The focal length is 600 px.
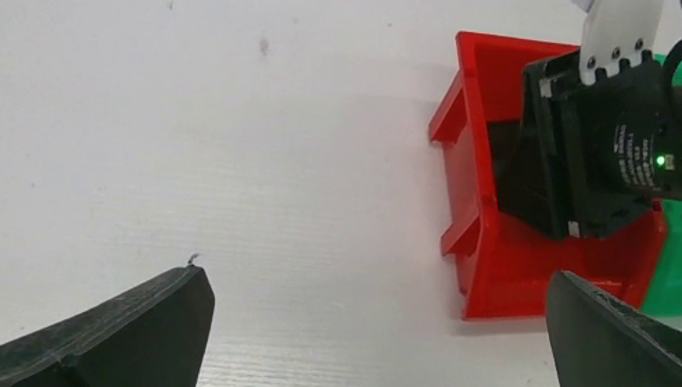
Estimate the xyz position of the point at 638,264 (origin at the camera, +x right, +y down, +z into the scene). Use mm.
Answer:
(187, 44, 360)

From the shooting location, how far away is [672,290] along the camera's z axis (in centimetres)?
36.5

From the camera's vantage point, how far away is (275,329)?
14.21 inches

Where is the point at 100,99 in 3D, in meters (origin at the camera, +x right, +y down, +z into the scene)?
(-0.156, -0.061, 0.411)

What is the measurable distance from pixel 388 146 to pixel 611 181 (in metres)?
0.172

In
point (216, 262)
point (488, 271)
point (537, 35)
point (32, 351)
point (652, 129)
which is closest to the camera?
point (32, 351)

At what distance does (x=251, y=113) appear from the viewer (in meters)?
0.425

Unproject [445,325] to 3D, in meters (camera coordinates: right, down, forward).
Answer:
(0.068, 0.085, 0.379)

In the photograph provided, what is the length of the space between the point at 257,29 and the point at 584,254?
0.286 m

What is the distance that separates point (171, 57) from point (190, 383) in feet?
1.107

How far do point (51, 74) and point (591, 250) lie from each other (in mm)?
376

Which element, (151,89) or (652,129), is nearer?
(652,129)

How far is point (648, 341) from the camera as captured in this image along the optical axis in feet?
0.293

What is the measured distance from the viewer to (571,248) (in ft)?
1.286

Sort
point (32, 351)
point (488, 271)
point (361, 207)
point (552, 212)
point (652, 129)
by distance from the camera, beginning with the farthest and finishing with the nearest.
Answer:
point (361, 207) → point (488, 271) → point (552, 212) → point (652, 129) → point (32, 351)

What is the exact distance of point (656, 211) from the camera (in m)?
0.350

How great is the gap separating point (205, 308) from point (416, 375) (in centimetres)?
24.1

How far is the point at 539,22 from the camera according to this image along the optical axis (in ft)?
1.698

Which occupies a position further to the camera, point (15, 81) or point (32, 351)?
point (15, 81)

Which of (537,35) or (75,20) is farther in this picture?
(537,35)

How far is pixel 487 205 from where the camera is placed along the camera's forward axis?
1.111 ft

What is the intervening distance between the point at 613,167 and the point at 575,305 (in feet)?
0.650

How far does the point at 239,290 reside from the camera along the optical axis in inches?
14.49
